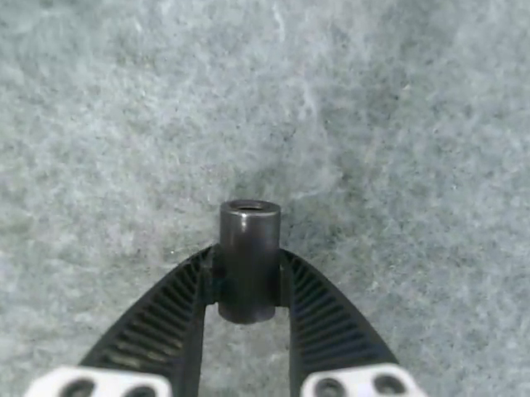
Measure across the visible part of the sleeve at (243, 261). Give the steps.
Real size ≈ 1.9 cm
Endpoints: (220, 261), (279, 261)
Size in pixels = 279 - 220 = 59 px
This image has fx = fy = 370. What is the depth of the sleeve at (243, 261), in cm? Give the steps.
Distance = focal length * real size / size in pixels = 370 * 1.9 / 59 = 11.9 cm
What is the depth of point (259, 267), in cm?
11.6
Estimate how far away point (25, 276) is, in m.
0.133
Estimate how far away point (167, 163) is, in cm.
13.2
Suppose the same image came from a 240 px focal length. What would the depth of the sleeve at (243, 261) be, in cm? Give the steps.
Distance = focal length * real size / size in pixels = 240 * 1.9 / 59 = 7.7 cm
